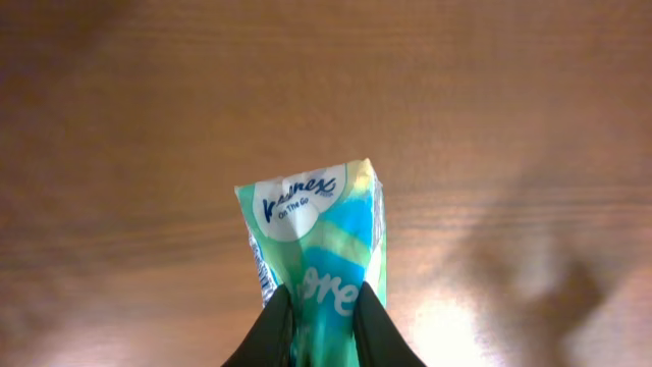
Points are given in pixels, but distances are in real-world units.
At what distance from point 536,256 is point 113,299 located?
1.351 feet

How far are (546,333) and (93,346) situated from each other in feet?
1.47

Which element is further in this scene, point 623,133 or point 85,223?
point 623,133

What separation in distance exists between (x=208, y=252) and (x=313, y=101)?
0.16 meters

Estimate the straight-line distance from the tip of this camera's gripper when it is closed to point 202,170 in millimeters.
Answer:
226

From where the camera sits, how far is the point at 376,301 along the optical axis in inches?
3.25

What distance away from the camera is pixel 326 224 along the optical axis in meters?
0.09

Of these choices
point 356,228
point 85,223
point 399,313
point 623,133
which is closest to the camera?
point 356,228

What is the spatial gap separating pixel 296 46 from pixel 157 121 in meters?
0.14

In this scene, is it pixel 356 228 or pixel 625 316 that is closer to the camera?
pixel 356 228

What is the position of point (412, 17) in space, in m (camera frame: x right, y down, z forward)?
(0.079, -0.155, 0.306)

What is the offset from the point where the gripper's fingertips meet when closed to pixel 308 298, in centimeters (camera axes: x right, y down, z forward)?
(-0.4, -0.4, -0.9)

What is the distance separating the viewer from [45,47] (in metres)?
0.26

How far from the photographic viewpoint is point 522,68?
0.33 m

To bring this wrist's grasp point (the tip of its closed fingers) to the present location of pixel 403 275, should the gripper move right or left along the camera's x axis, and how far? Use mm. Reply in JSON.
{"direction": "right", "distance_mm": 76}

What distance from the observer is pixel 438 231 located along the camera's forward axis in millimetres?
327

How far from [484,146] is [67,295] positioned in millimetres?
403

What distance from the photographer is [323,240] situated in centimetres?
9.2

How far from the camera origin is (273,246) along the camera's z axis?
0.10 m

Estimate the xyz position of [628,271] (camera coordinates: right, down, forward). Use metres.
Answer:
(0.336, 0.097, 0.366)

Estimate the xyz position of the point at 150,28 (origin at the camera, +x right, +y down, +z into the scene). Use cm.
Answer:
(-14.8, -13.0, 27.3)

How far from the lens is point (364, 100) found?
0.30 m

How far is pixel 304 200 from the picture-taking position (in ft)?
0.32

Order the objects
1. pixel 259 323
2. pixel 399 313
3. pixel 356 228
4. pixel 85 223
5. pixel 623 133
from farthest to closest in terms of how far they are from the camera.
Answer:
pixel 623 133, pixel 399 313, pixel 85 223, pixel 356 228, pixel 259 323

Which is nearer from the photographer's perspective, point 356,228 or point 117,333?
point 356,228

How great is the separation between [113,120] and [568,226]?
1.489 feet

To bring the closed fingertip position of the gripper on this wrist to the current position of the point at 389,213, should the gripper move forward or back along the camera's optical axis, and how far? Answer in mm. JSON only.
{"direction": "forward", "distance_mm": 222}
